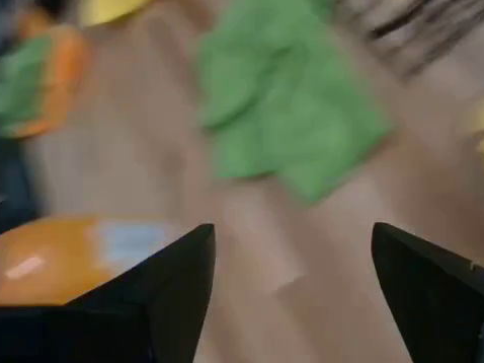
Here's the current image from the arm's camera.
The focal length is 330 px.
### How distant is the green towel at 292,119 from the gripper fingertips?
That's about 24.8 cm.

